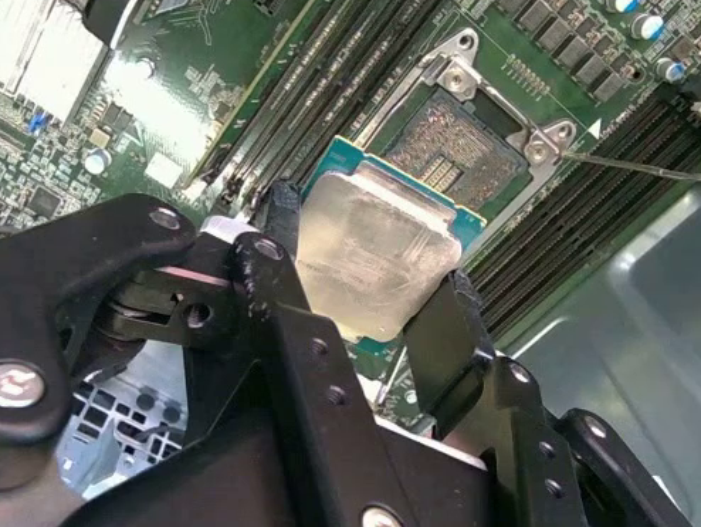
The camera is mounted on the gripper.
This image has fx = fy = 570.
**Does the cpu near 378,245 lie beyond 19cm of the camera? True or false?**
False

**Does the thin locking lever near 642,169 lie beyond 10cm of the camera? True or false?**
True

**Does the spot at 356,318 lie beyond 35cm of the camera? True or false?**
False

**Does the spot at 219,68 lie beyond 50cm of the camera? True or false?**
False

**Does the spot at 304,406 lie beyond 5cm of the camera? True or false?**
True

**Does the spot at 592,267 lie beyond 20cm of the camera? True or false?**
True

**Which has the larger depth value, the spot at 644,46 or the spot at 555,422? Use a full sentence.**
For the spot at 644,46 versus the spot at 555,422, the deeper object is the spot at 644,46.

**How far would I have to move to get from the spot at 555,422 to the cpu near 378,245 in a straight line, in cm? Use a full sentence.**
The segment joining the spot at 555,422 and the cpu near 378,245 has a length of 5.8cm.

